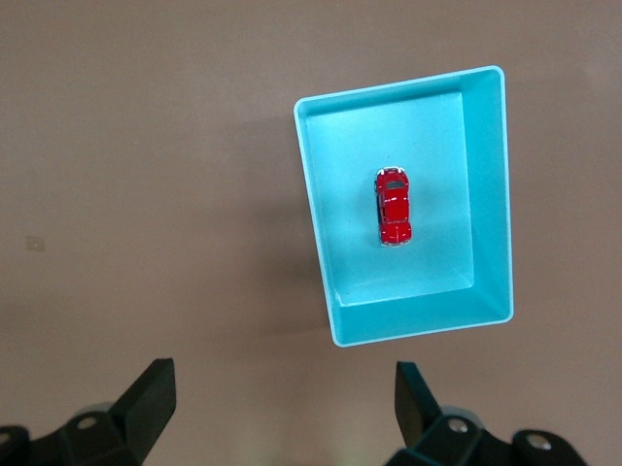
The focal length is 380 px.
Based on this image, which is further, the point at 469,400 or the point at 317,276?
the point at 469,400

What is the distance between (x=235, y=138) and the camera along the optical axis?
0.531 meters

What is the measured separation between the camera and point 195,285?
0.585 meters

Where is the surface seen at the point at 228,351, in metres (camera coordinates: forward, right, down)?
(0.614, -0.138, 0.192)

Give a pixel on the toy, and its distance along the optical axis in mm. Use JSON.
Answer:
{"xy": [393, 208], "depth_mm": 518}

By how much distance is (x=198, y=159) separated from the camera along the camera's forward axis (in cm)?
53.8

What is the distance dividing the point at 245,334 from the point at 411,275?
280mm

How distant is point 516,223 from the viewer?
0.561 metres

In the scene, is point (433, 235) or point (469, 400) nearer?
point (433, 235)

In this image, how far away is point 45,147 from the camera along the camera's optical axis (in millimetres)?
533

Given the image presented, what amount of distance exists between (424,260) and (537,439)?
0.492m

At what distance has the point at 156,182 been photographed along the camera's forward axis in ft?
1.790

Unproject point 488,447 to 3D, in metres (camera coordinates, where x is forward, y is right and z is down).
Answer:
(0.101, 0.048, 0.058)

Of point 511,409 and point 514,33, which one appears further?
point 511,409

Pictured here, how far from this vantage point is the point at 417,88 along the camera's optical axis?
464mm

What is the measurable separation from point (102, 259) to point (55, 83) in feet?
0.839

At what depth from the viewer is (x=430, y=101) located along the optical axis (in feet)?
1.695

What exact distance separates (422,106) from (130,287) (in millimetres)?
513

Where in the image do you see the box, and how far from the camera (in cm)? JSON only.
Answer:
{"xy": [423, 316], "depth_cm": 53.2}
